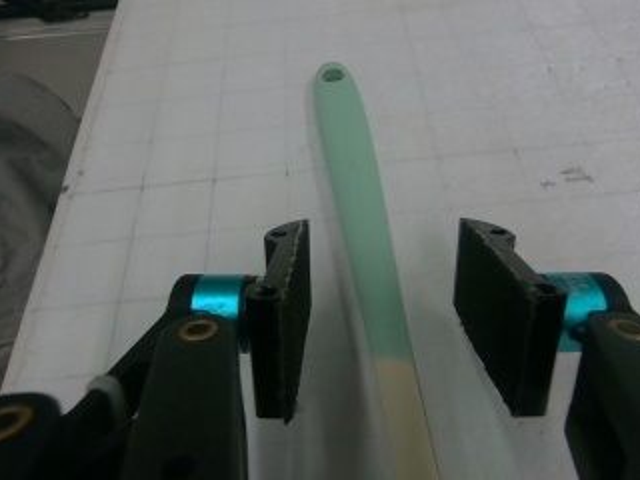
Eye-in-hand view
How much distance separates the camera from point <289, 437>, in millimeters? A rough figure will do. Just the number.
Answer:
102
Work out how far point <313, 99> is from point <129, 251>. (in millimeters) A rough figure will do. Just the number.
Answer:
79
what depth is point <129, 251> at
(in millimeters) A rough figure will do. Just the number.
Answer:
131
